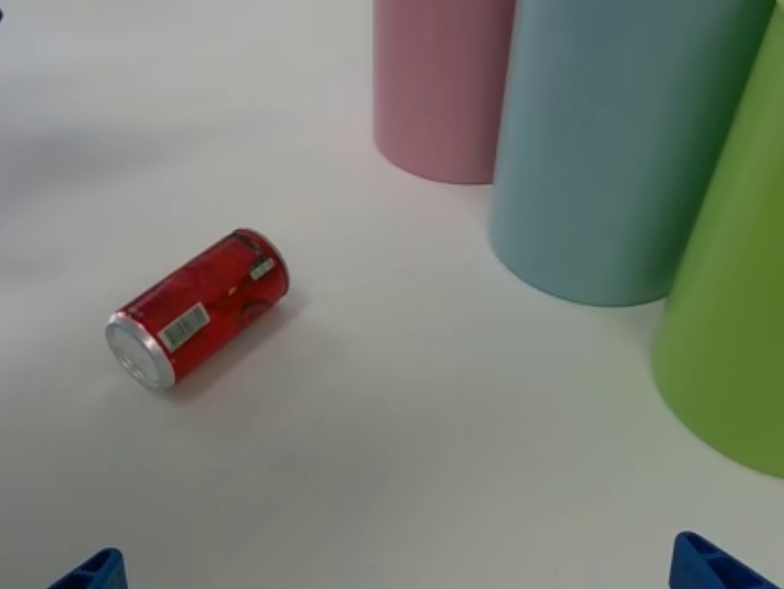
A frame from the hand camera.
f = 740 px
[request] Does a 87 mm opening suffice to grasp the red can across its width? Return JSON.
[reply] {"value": true}
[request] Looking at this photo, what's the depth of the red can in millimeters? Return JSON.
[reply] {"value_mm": 402}
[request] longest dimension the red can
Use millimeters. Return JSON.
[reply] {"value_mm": 112}
